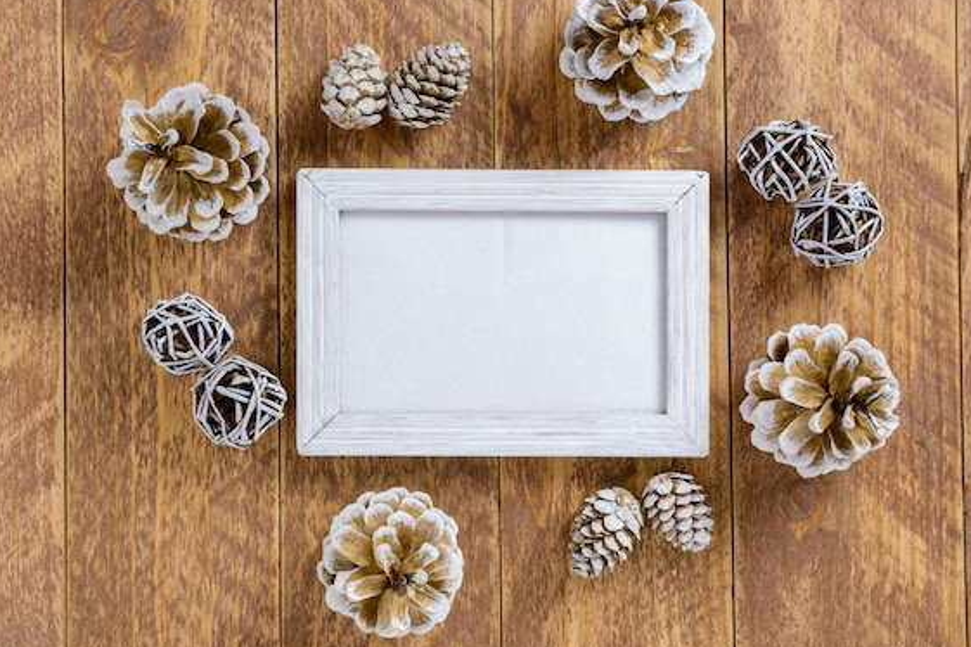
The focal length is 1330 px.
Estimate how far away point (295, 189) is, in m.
0.600
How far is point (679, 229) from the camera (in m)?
0.591
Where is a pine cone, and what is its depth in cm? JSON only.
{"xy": [191, 163], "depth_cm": 55.7}
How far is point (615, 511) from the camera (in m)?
0.589
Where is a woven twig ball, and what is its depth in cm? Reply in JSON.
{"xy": [786, 158], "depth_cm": 57.4}
